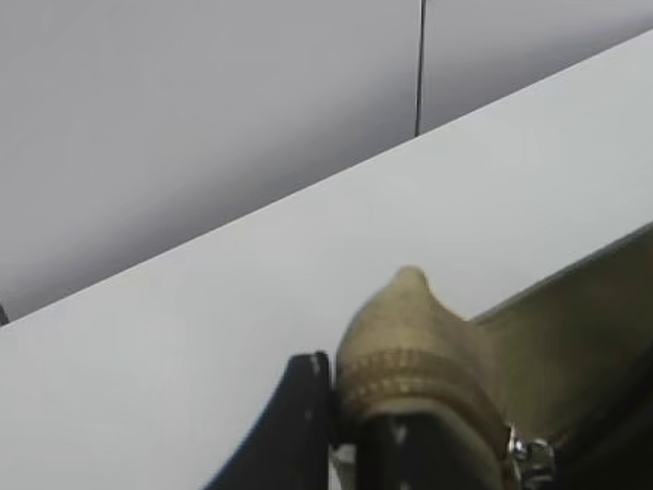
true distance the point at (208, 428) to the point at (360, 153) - 30.5 centimeters
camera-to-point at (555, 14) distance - 67.5 centimeters
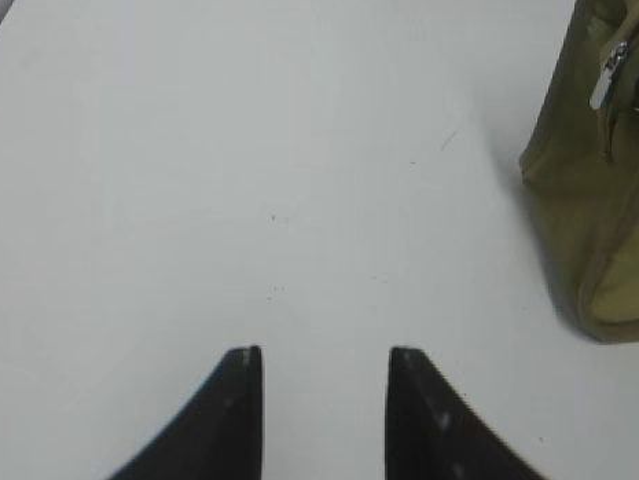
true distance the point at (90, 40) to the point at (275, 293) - 34.0 centimeters
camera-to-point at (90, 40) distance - 61.7 centimeters
